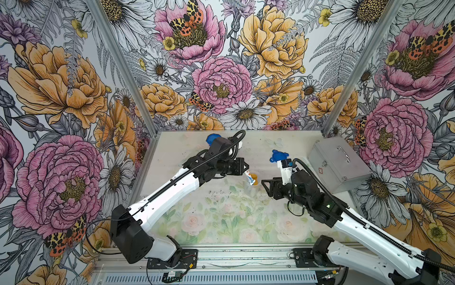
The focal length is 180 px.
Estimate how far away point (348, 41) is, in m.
0.85
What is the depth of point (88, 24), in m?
0.71
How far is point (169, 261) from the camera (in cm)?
64.5
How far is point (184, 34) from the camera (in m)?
0.82
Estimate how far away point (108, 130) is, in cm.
82.2
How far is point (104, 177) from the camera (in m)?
0.80
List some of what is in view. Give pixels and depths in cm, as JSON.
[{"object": "silver metal case", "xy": [336, 156], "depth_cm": 93.5}]
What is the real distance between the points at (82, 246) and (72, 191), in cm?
22.0
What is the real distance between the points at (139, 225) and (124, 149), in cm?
66.3
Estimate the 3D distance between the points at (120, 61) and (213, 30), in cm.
47.7
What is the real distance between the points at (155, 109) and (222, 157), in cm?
76.4
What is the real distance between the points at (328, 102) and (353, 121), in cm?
18.8
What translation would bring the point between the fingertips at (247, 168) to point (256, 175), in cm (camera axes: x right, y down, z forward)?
5.4, 5.0, 12.6
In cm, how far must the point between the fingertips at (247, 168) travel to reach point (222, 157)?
19.4
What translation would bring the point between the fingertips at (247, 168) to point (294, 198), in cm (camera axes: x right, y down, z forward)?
14.5, 8.7, -14.3
